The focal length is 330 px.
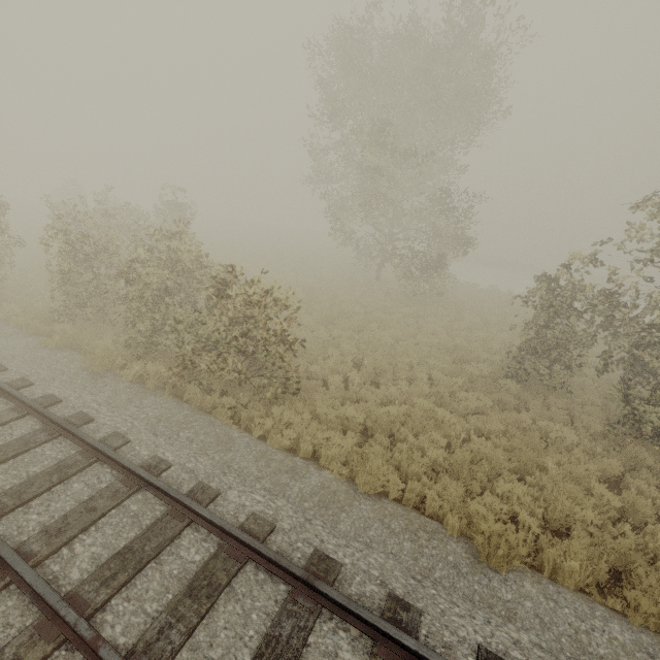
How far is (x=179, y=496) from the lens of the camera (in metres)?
4.70

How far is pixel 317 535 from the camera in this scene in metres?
4.66

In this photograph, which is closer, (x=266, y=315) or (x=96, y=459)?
(x=96, y=459)

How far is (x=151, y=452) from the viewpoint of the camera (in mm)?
5711

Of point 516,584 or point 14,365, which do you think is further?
point 14,365

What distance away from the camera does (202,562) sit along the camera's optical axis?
413 centimetres

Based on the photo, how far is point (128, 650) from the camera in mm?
3281

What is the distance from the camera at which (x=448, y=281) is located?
17.6 metres

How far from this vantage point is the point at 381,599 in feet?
13.1

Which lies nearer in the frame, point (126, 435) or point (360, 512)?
point (360, 512)

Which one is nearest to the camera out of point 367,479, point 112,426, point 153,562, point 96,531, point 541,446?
point 153,562

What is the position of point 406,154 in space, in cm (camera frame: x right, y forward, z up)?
(340, 1459, 778)

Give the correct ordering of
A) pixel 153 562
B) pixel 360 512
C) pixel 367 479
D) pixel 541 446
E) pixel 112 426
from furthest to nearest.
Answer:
pixel 541 446 > pixel 112 426 > pixel 367 479 > pixel 360 512 > pixel 153 562

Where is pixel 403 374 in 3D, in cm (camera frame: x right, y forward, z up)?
(234, 1047, -142)

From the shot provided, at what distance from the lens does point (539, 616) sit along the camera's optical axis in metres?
4.18

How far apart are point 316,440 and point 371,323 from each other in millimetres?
8372

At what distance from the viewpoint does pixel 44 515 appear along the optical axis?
4449 mm

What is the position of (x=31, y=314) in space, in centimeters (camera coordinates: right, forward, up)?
(-931, 1029, 50)

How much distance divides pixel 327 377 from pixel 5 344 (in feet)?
28.4

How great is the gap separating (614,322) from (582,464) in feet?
13.8

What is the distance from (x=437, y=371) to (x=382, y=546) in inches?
276
